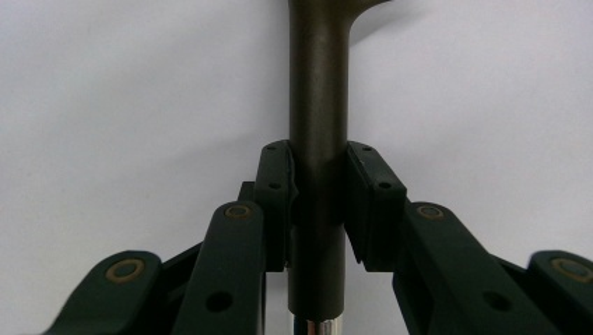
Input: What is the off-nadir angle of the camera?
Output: 11°
